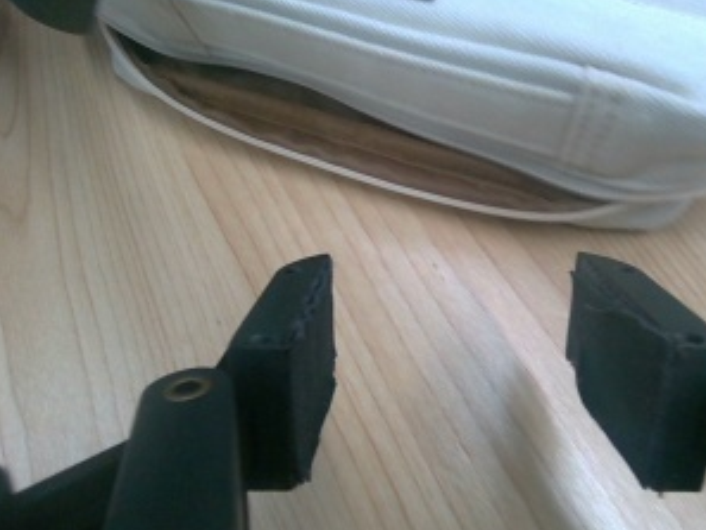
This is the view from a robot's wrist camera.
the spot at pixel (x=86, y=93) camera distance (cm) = 19.8
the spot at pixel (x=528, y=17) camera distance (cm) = 11.2
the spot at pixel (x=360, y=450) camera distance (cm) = 12.6
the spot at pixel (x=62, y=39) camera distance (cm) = 21.4
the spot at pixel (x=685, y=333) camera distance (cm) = 6.6
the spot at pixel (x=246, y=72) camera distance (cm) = 17.8
